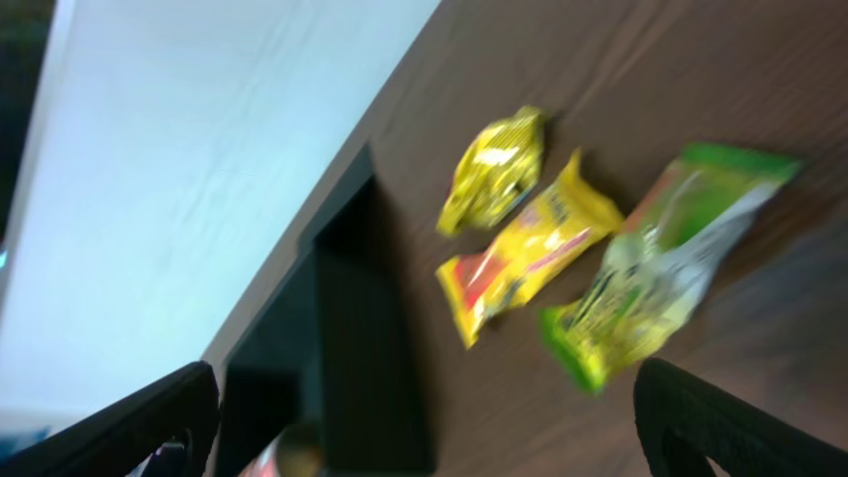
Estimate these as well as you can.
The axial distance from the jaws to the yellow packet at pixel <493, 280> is 156 mm.
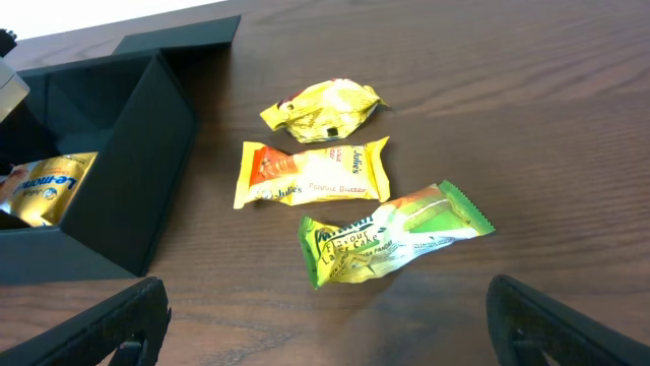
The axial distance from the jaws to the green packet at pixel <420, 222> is 108 mm.
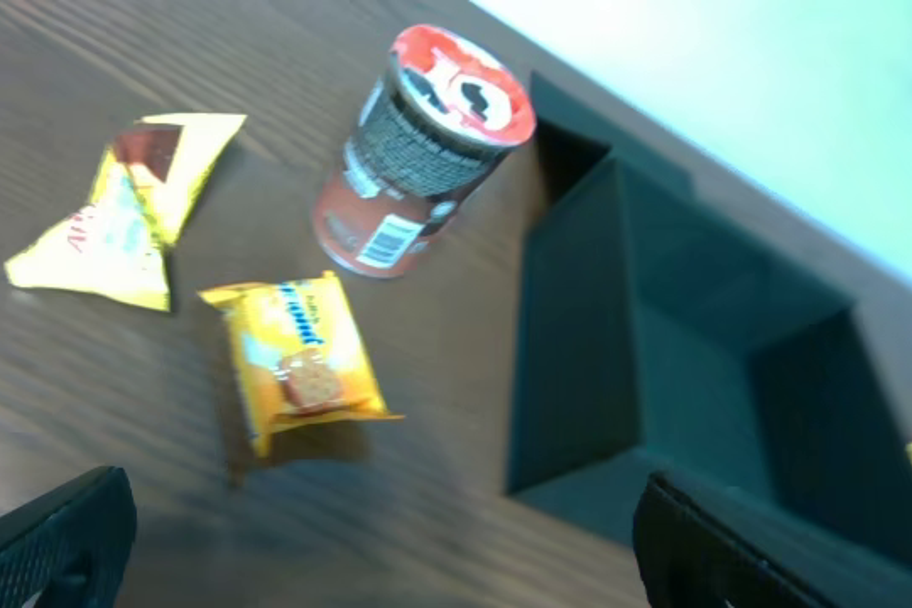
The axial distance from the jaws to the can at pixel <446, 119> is 147 mm.
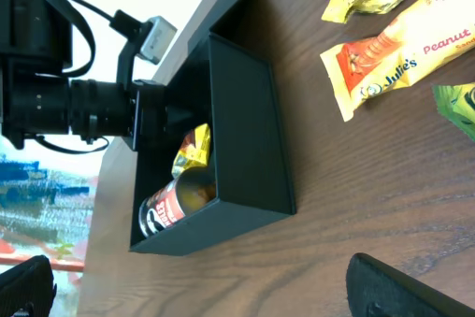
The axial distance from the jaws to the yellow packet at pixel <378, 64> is 135 mm.
